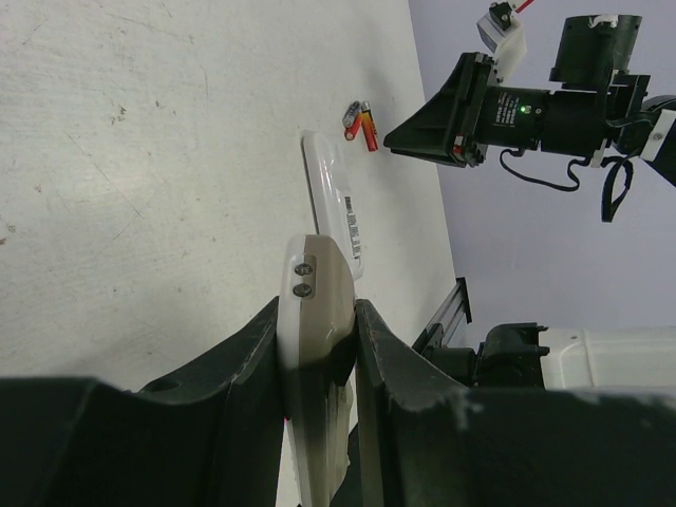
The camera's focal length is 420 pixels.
does the camera sit more than 1600 millimetres from the spot at pixel column 523, row 269 -> no
does the camera sit more than 90 millimetres from the spot at pixel column 27, row 151 -> yes
does the camera sit more than 600 millimetres from the spot at pixel column 457, row 98 -> no
